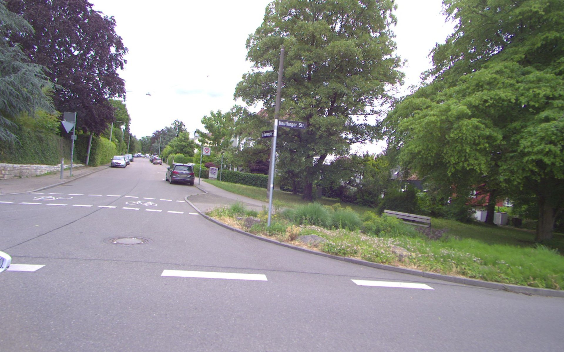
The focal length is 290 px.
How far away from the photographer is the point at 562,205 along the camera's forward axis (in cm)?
1311

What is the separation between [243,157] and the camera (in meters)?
21.4

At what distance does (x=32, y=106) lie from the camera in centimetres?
1612

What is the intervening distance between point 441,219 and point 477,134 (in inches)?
695

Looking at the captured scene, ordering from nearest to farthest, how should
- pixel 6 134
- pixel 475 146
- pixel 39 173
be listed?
pixel 475 146 → pixel 6 134 → pixel 39 173

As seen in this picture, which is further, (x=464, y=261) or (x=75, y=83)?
(x=75, y=83)

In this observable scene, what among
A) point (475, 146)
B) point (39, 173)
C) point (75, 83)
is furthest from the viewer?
point (75, 83)

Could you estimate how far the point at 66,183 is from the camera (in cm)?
1672

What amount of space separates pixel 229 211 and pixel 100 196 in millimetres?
6249

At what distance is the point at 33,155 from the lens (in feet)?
62.0

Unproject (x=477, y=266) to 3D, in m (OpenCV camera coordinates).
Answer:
(4.04, 1.66, 6.03)

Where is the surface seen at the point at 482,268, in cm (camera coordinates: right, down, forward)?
(412, 169, 600)

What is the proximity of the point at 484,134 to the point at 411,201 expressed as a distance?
10231 mm

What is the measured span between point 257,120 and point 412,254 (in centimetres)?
1902

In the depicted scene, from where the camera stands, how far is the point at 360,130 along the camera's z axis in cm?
1962

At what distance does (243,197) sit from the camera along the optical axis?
1816cm

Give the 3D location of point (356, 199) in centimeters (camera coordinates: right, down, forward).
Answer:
(703, 146, 2792)

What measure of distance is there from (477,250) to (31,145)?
24692mm

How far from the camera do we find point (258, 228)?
780cm

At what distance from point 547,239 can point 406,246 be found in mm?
11702

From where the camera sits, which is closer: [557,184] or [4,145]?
[557,184]

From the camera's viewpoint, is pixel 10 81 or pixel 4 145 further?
pixel 4 145

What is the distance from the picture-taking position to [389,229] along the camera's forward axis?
9520 mm
